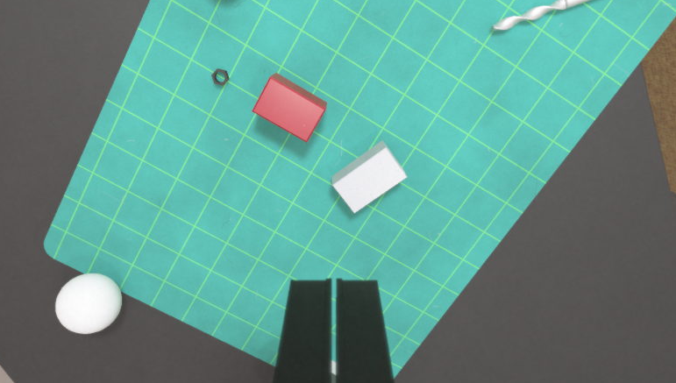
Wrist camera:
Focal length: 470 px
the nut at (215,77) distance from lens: 12.1 in
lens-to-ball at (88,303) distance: 12.6 in
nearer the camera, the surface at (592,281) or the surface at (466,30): The surface at (466,30)
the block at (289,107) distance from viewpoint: 11.2 in
